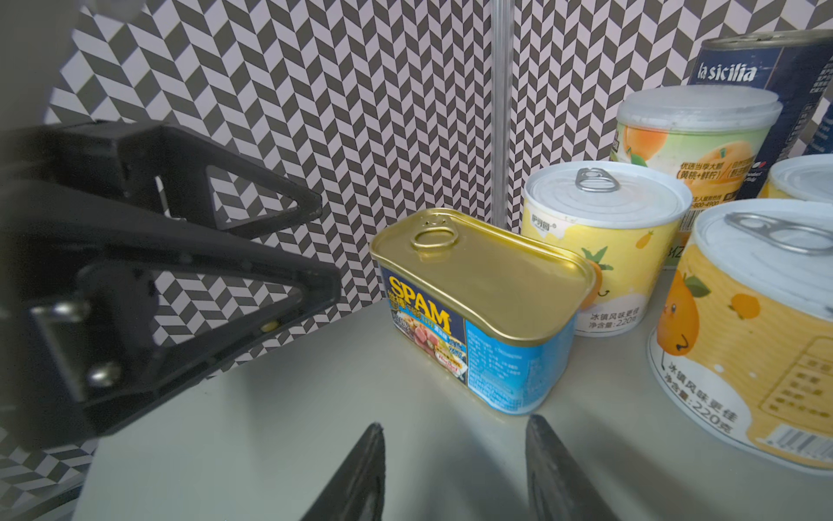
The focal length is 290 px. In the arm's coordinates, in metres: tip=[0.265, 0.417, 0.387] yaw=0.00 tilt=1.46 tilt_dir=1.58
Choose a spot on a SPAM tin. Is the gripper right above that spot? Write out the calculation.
SPAM tin: at (487, 291)
Going straight down, the gripper lands at: (454, 485)
Error right in the picture ≈ 0.020 m
Error up in the picture ≈ 0.044 m
Picture right, in the arm's axes = (cos(yaw), sin(yaw)) = (cos(0.00), sin(0.00)) = (1.000, 0.000)
Picture up, in the arm's axes = (-sin(yaw), cos(yaw)) = (0.000, 1.000)
Move = error right * picture right + error up * picture up = 0.020 * (1.000, 0.000) + 0.044 * (0.000, 1.000) = (0.020, 0.044) m
New position = tip + move = (0.265, 0.417) + (0.020, 0.044) = (0.285, 0.461) m
Distance to move = sqrt(0.020^2 + 0.044^2) = 0.048 m
Lined up (within 0.02 m)? 0.048 >= 0.02, so no
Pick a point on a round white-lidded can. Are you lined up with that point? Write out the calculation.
Round white-lidded can: at (742, 339)
Going straight down, the gripper lands at: (454, 485)
Error right in the picture ≈ 0.100 m
Error up in the picture ≈ 0.017 m
Picture right, in the arm's axes = (cos(yaw), sin(yaw)) = (cos(0.00), sin(0.00)) = (1.000, 0.000)
Picture up, in the arm's axes = (-sin(yaw), cos(yaw)) = (0.000, 1.000)
Move = error right * picture right + error up * picture up = 0.100 * (1.000, 0.000) + 0.017 * (0.000, 1.000) = (0.100, 0.017) m
New position = tip + move = (0.265, 0.417) + (0.100, 0.017) = (0.365, 0.434) m
Distance to move = sqrt(0.100^2 + 0.017^2) = 0.101 m
Lined up (within 0.02 m)? 0.101 >= 0.02, so no
